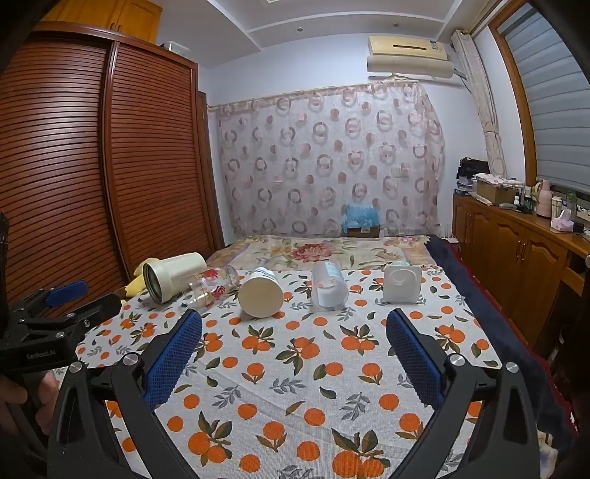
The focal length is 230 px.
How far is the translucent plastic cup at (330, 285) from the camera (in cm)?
37.5
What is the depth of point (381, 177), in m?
2.004
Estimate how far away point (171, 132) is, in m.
1.073
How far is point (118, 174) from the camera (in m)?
0.766
